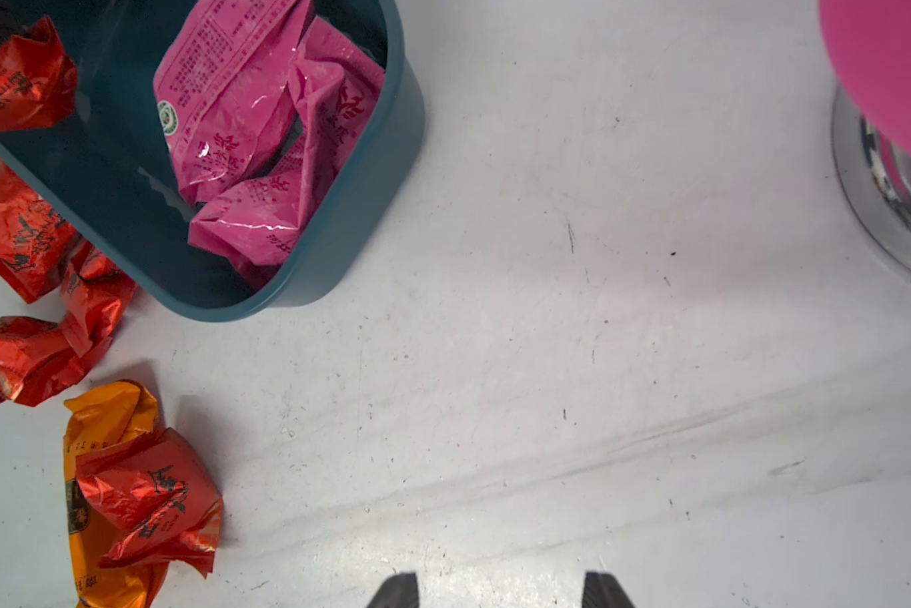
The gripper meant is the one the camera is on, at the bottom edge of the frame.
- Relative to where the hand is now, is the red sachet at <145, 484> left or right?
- Left
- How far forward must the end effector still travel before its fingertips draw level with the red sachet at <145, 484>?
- 110 mm
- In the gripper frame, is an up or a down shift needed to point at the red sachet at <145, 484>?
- Down
